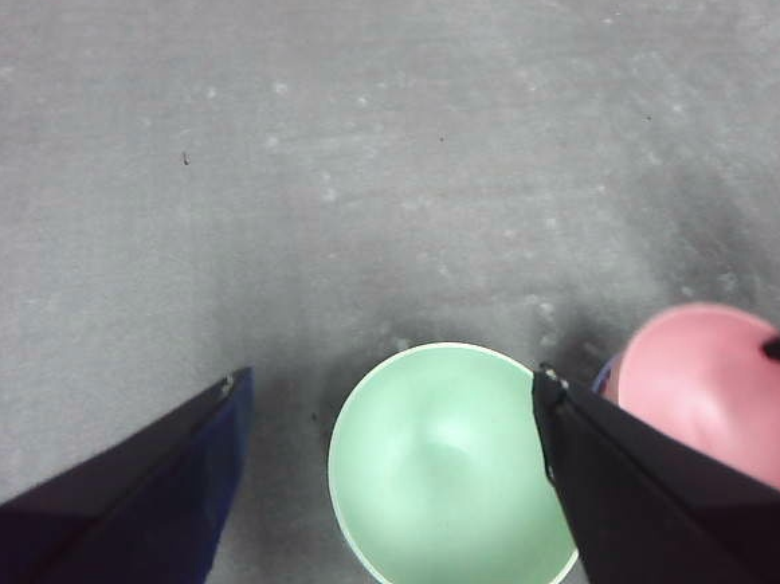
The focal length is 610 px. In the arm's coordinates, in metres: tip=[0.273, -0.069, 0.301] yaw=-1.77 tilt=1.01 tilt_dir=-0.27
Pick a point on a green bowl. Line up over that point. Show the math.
Green bowl: pixel (443, 465)
Going straight down, the gripper lands: below the image
Error right in the image ≈ 0.061 m
Error up in the image ≈ 0.081 m
Image right, in the arm's axes = (cos(yaw), sin(yaw)) = (cos(-1.77), sin(-1.77)) = (-0.198, -0.980)
Image up, in the arm's axes = (-sin(yaw), cos(yaw)) = (0.980, -0.198)
Move = error right · image right + error up · image up = 0.061 · (-0.198, -0.980) + 0.081 · (0.980, -0.198) = (0.067, -0.076) m
Target = tip + move = (0.273, -0.069) + (0.067, -0.076) = (0.340, -0.145) m
Length of the move = √(0.067² + (-0.076)²) = 0.101 m
Already lined up (within 0.02 m)? 0.101 ≥ 0.02, so no
